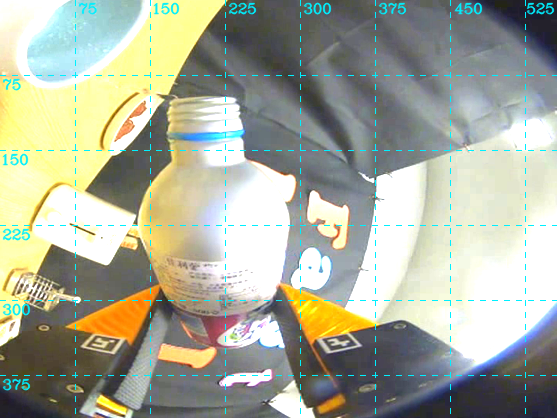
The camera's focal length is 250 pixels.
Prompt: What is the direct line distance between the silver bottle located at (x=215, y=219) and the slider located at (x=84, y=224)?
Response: 429 mm.

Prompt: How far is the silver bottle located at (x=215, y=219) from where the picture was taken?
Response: 86 mm.

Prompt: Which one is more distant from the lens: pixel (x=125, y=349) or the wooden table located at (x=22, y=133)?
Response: The wooden table located at (x=22, y=133).

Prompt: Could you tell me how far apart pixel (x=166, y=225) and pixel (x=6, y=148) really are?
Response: 239 mm.

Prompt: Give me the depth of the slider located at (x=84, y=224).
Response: 364 mm.

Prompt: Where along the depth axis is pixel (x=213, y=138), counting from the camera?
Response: 85 mm.

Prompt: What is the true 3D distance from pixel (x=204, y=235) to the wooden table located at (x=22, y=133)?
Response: 262 mm.

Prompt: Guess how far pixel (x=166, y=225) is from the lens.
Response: 86 mm.

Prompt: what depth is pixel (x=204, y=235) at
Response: 86 mm.

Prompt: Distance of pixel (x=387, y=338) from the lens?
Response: 82 mm.

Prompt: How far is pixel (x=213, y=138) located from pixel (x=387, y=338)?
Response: 111 mm.

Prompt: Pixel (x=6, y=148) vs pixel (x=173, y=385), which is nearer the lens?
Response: Pixel (x=6, y=148).

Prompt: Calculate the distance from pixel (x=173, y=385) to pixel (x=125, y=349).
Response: 963 mm.

